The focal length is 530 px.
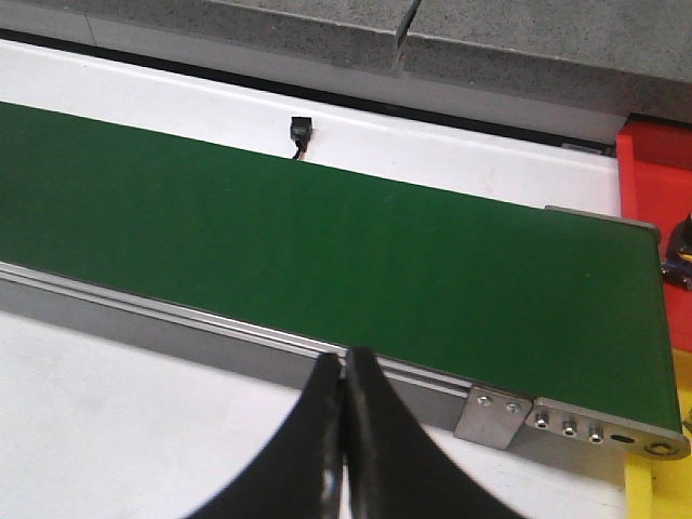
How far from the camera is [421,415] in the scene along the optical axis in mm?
340

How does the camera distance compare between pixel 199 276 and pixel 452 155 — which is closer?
pixel 199 276

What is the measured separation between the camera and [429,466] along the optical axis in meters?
0.071

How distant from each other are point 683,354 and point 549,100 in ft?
0.844

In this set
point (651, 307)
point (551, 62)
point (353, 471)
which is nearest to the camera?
point (353, 471)

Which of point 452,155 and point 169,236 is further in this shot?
point 452,155

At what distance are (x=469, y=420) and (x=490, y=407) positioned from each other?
23mm

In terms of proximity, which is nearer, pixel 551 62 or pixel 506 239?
pixel 506 239

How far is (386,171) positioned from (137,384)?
28.5cm

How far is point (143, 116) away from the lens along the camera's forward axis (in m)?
0.556

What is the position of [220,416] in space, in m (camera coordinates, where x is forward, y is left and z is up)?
(0.352, 0.081, -0.112)

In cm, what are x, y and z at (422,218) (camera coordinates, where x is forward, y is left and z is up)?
(37.4, -5.6, 2.0)

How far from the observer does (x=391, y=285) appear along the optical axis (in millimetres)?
337

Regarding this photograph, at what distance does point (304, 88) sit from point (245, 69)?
68 millimetres

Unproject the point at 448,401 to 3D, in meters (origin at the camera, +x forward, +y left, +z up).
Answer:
(0.314, -0.062, -0.091)

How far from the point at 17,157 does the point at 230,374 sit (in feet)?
0.769

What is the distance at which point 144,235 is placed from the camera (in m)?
0.361

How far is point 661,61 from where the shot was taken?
0.468m

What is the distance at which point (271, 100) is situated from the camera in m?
0.579

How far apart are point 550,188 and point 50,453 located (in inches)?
17.63

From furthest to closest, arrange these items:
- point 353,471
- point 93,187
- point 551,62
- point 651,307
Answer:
point 551,62
point 93,187
point 651,307
point 353,471

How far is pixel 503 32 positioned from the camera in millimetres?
494

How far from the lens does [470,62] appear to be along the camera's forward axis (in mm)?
491
